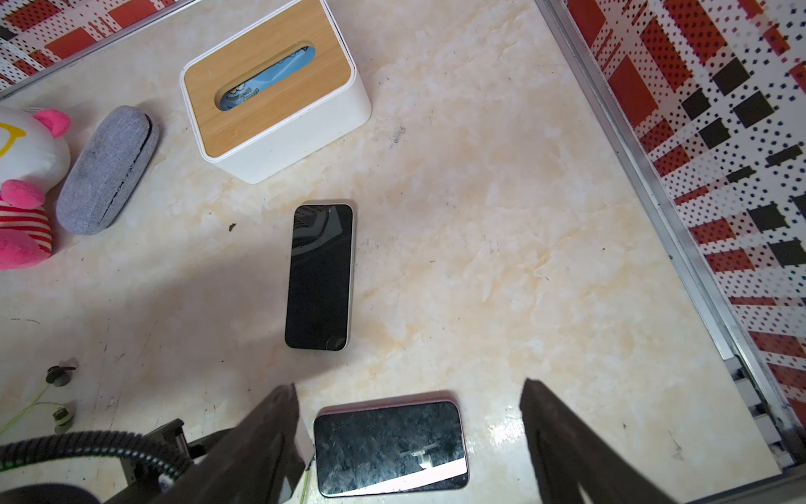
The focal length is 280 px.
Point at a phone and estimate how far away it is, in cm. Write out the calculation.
Position in the image: (323, 242)
Edge pixels: (289, 273), (352, 277)
Size in the image = sqrt((352 - 289)^2 + (277 - 273)^2) = 63 px
True size ≈ 7.3 cm
Distance = focal length * true size / size in the image = 280 * 7.3 / 63 = 32.4 cm
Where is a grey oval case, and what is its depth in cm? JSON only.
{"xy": [107, 170], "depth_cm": 33.8}
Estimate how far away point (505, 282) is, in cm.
29.1
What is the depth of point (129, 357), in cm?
33.3
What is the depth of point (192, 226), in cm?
35.1
